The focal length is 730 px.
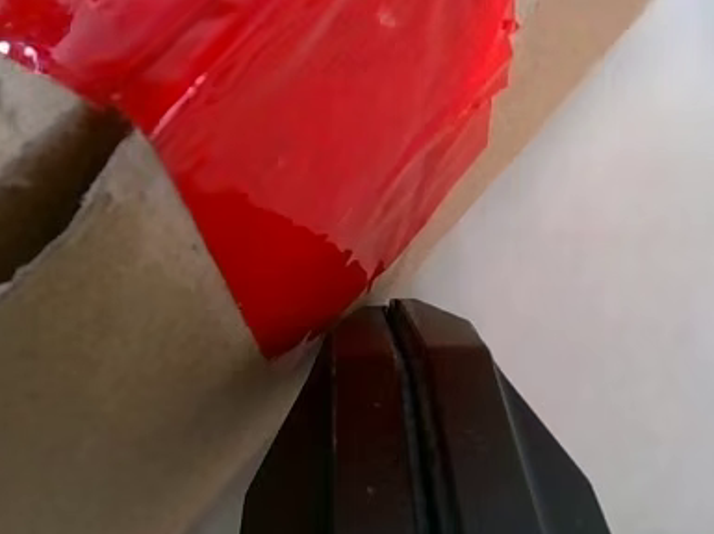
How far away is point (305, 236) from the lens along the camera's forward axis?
69 mm

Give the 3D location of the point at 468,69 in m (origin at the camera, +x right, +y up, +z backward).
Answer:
(0.012, 0.021, -0.077)

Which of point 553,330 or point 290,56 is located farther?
point 553,330

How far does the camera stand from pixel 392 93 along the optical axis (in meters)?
0.068

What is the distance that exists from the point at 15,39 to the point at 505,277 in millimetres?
76

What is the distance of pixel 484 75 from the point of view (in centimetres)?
8.1

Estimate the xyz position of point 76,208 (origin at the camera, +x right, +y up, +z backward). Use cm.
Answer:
(-2.1, 0.4, -5.4)

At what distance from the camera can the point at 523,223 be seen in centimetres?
11.5

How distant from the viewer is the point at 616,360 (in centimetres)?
10.4

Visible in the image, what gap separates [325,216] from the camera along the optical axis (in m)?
0.069

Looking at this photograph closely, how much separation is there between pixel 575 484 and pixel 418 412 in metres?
0.015

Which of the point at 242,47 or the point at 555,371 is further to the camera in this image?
the point at 555,371

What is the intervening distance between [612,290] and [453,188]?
3.2 centimetres

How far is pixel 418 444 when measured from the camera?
2.55 inches

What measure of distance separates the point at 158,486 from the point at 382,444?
2.7 centimetres

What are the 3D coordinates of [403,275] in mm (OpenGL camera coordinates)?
(6, -1, -101)

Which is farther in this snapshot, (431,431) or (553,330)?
(553,330)

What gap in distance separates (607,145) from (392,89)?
2.49 inches

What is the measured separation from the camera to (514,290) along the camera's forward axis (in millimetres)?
110

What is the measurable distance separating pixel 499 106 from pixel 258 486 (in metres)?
0.054

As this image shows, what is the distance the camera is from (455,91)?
77 millimetres
